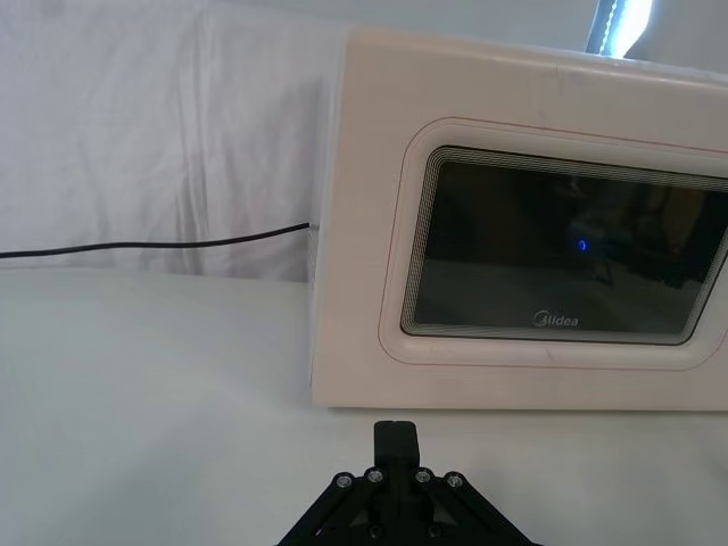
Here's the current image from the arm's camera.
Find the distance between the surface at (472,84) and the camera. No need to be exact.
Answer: It's about 9 inches away.
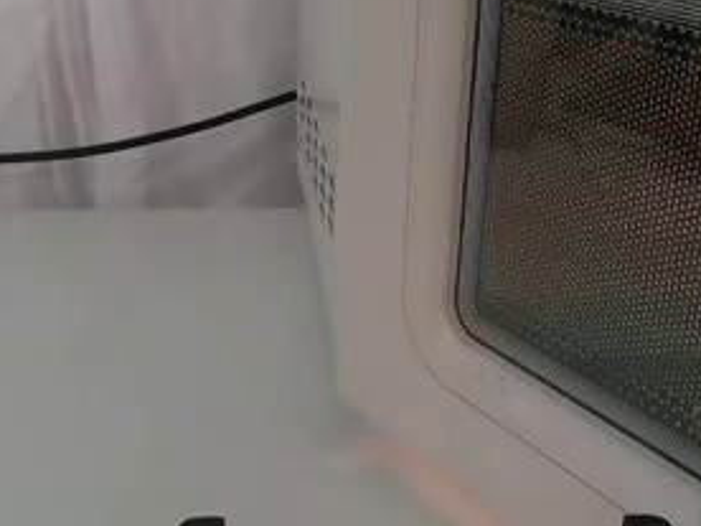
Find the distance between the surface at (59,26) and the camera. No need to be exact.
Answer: It's about 25 inches away.
